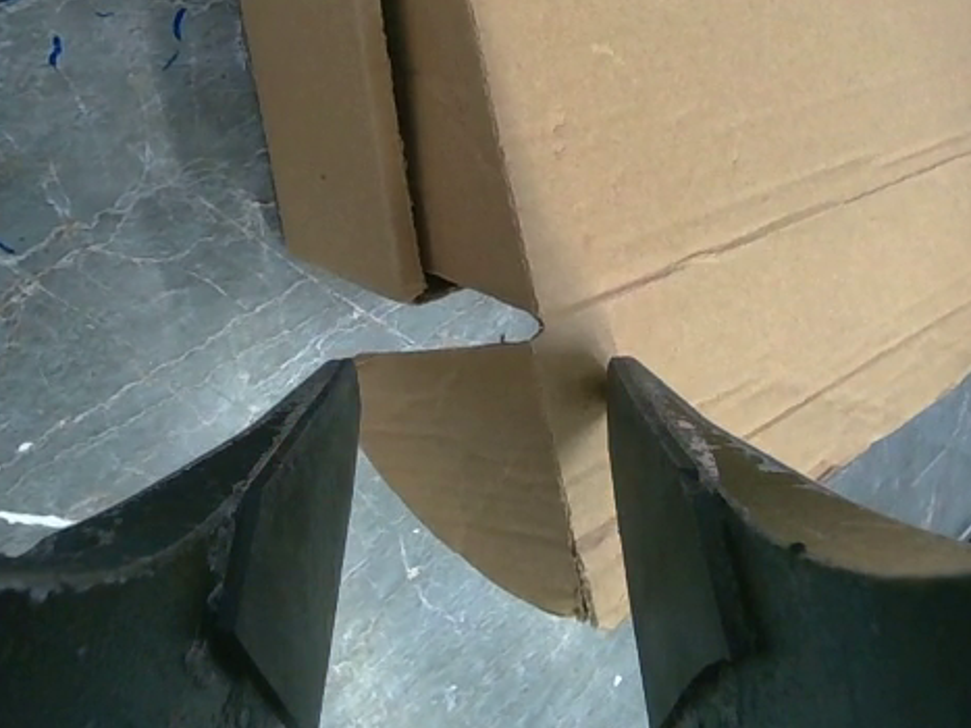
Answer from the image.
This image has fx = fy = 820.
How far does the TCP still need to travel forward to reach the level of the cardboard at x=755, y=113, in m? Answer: Estimated 0.053 m.
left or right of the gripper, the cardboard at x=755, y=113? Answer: Hmm, right.
